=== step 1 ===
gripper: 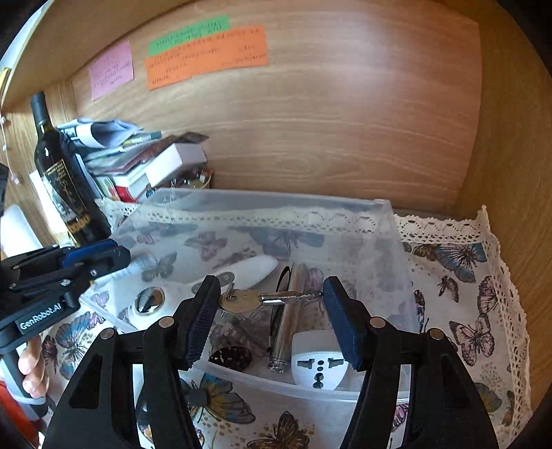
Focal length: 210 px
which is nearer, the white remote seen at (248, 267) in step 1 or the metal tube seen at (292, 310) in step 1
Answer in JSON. {"result": "metal tube"}
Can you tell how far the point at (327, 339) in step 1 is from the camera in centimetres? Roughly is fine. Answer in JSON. {"result_cm": 12}
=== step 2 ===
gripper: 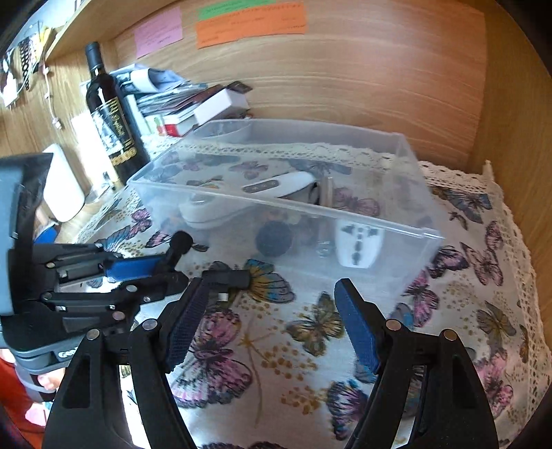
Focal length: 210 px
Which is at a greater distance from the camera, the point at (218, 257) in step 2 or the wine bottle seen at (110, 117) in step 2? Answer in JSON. {"result": "wine bottle seen at (110, 117) in step 2"}
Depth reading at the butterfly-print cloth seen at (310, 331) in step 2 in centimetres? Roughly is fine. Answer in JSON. {"result_cm": 14}
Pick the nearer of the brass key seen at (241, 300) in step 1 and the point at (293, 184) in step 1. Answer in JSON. {"result": "brass key seen at (241, 300) in step 1"}
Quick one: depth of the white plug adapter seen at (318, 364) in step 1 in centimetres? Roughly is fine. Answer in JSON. {"result_cm": 11}
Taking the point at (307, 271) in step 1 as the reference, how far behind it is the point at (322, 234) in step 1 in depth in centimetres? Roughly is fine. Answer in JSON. {"result_cm": 4}
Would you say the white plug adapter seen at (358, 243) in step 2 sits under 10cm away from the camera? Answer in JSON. {"result": false}
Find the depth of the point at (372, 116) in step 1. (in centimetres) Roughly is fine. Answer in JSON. {"result_cm": 23}
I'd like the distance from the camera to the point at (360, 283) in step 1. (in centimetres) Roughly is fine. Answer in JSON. {"result_cm": 19}
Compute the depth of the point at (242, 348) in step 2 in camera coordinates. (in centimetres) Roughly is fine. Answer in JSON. {"result_cm": 13}
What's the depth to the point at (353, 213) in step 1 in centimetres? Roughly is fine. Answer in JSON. {"result_cm": 25}
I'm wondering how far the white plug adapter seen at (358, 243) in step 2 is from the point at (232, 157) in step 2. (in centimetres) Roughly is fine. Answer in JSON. {"result_cm": 26}
